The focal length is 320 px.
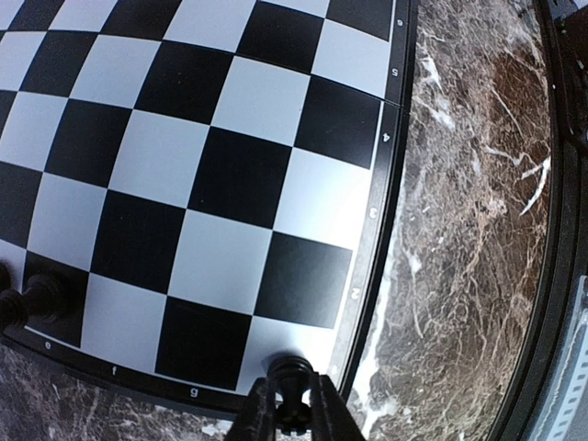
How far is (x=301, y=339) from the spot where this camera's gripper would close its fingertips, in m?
0.022

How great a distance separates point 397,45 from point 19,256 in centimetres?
18.8

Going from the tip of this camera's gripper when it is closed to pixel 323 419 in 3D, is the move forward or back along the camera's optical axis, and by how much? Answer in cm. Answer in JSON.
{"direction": "back", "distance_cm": 3.0}

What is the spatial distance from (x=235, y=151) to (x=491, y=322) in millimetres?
160

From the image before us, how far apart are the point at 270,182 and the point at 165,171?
1.50 inches

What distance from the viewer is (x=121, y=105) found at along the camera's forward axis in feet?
0.342

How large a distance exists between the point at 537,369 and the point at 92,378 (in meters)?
0.257

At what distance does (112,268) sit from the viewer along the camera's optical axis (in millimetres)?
101

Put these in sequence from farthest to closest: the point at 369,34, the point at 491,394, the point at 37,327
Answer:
the point at 491,394 > the point at 369,34 > the point at 37,327

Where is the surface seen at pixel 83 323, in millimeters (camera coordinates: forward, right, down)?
(98, -77, 39)

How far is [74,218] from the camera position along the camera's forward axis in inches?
3.92

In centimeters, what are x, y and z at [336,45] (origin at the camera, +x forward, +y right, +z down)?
(11.9, 2.2, -7.5)

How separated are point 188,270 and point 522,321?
19.0 centimetres

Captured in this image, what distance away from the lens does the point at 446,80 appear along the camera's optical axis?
0.482 ft

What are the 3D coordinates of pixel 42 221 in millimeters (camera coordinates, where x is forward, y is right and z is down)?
(97, -94, 0)

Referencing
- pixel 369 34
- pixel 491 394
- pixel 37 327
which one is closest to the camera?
pixel 37 327

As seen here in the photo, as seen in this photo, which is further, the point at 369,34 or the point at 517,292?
the point at 517,292

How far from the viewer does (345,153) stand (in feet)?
0.386

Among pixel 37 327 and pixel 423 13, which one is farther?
pixel 423 13

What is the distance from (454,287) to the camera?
0.141 metres

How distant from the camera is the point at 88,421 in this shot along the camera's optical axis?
110 millimetres

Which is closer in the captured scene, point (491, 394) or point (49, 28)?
point (49, 28)

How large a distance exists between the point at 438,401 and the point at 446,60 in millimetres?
190

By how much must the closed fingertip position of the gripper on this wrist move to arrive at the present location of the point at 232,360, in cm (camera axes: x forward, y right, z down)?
(1.5, -2.2, -0.3)

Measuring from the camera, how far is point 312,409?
0.069 m

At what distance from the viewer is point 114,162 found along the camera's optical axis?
103mm

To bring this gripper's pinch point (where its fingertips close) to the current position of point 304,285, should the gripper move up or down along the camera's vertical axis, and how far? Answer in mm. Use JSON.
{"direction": "up", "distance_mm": 31}
